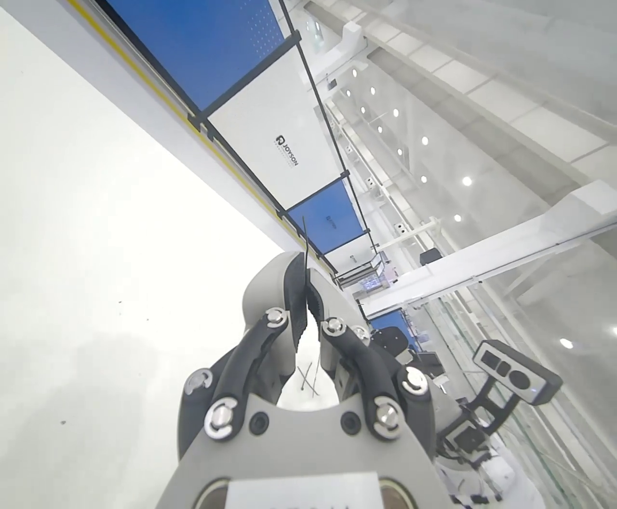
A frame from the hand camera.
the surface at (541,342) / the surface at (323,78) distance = 673 cm
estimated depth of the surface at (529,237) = 278 cm
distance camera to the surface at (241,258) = 44 cm
